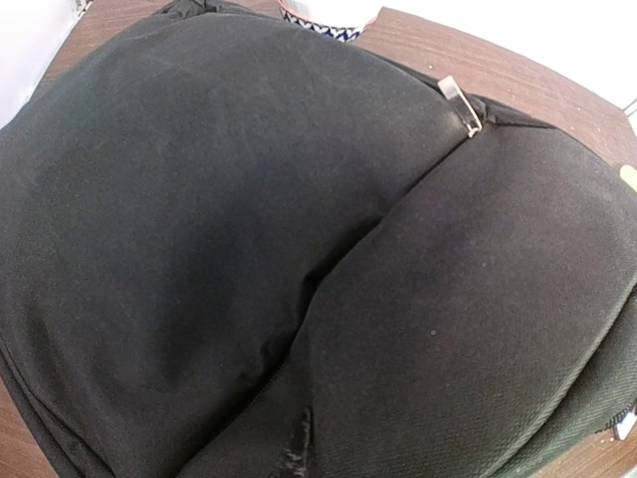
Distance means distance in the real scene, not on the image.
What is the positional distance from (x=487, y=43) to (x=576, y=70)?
25.8 centimetres

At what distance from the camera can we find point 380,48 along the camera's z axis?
0.378m

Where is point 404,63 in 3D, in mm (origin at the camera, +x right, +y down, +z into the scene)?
(100, -238, 377)

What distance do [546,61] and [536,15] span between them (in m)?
0.121

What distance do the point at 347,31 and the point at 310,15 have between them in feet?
0.149

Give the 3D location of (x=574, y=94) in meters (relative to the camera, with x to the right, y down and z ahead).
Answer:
(0.486, -0.304, 0.485)

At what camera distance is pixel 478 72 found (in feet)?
1.352

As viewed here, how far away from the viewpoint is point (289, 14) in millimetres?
293

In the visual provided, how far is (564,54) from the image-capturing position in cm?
47.2

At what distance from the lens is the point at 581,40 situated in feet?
1.411

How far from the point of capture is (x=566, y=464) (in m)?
0.251

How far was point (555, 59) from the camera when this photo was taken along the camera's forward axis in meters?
0.489

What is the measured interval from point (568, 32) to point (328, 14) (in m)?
0.501

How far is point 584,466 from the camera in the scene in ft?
0.830

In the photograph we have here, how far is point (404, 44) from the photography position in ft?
1.289

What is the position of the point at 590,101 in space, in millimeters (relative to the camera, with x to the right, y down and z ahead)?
(548, -307, 501)
